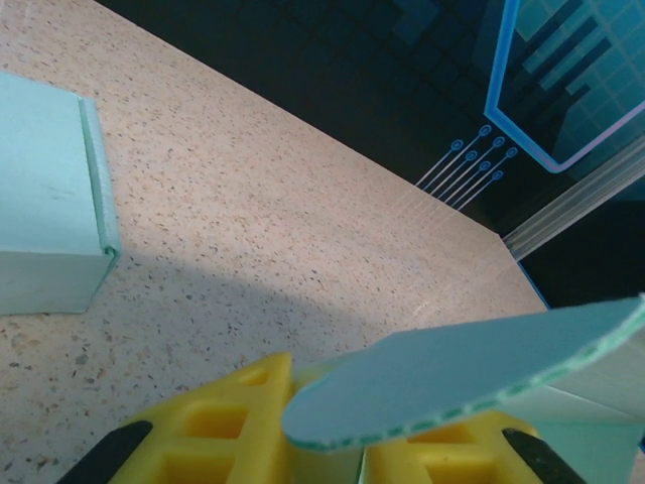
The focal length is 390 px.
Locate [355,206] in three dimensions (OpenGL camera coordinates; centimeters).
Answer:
(3.6, 3.8, -42.6)

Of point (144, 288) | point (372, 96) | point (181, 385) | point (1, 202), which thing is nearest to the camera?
point (1, 202)

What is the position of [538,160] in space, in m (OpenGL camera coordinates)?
(0.345, 0.129, -0.622)

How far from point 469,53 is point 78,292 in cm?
48.4

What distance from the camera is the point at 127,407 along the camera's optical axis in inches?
6.33

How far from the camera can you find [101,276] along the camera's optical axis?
0.160 metres

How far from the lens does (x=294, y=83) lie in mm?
454

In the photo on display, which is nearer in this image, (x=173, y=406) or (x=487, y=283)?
(x=173, y=406)

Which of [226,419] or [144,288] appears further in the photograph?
[144,288]

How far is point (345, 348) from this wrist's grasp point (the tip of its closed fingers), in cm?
18.1

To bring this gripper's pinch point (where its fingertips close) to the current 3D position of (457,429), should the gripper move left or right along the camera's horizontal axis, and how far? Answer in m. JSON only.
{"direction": "right", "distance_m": 0.021}

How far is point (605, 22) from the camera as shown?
0.472 metres

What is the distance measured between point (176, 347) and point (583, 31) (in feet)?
1.878

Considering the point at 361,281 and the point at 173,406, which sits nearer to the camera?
the point at 173,406

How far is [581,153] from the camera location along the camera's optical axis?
625mm

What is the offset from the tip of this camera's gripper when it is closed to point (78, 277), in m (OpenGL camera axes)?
(-0.098, 0.020, -0.062)

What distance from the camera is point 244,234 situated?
279 millimetres

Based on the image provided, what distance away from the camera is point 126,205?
22.9 cm

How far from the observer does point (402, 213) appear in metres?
0.500

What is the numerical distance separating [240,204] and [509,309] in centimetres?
40.1

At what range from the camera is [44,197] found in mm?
151

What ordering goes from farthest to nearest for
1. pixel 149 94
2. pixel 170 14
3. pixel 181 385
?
1. pixel 170 14
2. pixel 149 94
3. pixel 181 385

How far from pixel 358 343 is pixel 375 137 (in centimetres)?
33.2

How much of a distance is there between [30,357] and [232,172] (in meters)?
0.200

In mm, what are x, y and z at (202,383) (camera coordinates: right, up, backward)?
(-58, -69, -188)

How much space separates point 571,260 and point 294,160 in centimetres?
54.6

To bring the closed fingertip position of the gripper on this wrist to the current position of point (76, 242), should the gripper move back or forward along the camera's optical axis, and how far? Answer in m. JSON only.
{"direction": "forward", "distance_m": 0.055}
